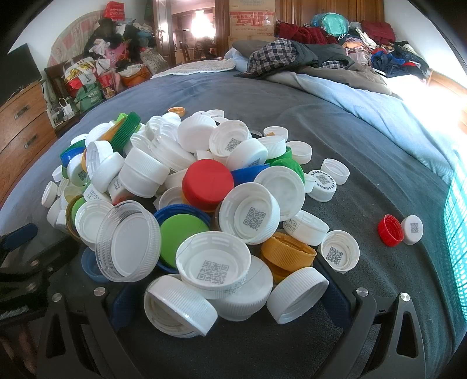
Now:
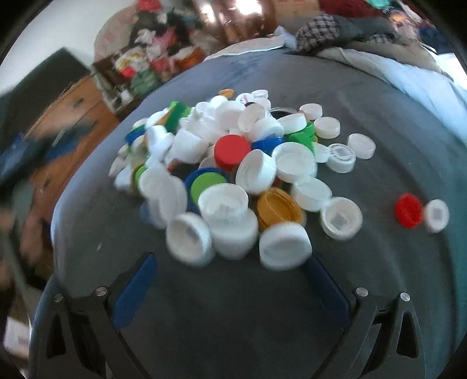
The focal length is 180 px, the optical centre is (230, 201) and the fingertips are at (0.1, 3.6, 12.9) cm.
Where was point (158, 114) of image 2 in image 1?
[103, 127]
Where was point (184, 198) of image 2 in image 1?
[152, 254]
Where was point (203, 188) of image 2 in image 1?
[178, 239]
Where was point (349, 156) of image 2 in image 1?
[332, 184]
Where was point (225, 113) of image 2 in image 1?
[191, 130]
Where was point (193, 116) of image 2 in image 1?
[146, 133]
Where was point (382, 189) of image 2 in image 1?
[362, 213]
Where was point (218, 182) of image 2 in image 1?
[199, 229]
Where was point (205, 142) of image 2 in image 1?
[165, 168]
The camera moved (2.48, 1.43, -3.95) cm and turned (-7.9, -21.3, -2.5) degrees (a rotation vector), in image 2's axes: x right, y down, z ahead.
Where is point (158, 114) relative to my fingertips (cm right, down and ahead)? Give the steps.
Same point in image 1: (103, 127)
Lens distortion: too large to triangulate
Depth ≈ 20.7 cm
Right of the camera ≈ -9.7 cm
Down from the camera ≈ -11.7 cm
Offset = (right, down, depth) - fingertips = (-9.7, -11.7, 20.7) - (0.1, 3.6, 12.9) = (-9.8, -15.3, 7.8) cm
Is that point where the fingertips would close? no
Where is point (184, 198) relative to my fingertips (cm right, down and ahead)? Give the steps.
Same point in image 1: (152, 254)
Lens distortion: too large to triangulate
Depth ≈ 12.6 cm
Right of the camera = (x - centre x) * depth / focal length = (184 - 230) * 12.6 / 180 = -3.2 cm
Down from the camera = (y - centre y) * depth / focal length = (198 - 201) * 12.6 / 180 = -0.2 cm
Offset = (right, down, depth) - fingertips = (-3.2, -0.2, 12.6) - (0.1, 3.6, 12.9) = (-3.3, -3.8, -0.3) cm
Is that point where the fingertips would close? no
